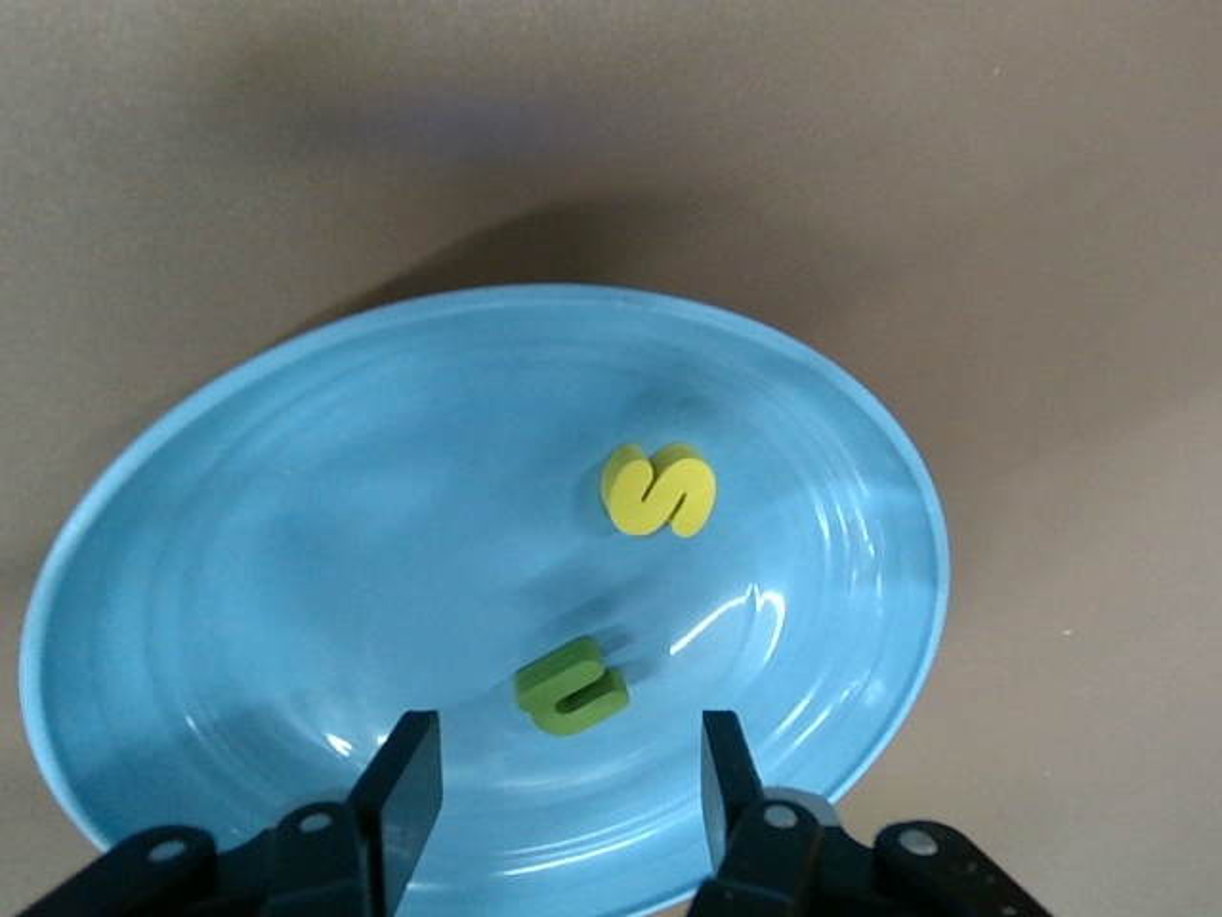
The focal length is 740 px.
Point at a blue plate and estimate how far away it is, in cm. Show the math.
Location: (363, 526)
Edge pixels: (36, 594), (944, 606)
Apparent span = √((944 − 36)² + (606 − 594)²) = 908 px
Physical span ≈ 18.5 cm
Distance = focal length × physical span / apparent span = 740 × 18.5 / 908 = 15.1 cm
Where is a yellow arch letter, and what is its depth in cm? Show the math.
Location: (663, 488)
Edge pixels: (602, 490), (715, 490)
Apparent span = 715 − 602 = 113 px
Physical span ≈ 2.5 cm
Distance = focal length × physical span / apparent span = 740 × 2.5 / 113 = 16.4 cm
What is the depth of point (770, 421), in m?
0.16
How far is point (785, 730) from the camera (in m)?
0.21
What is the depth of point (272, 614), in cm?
16.1
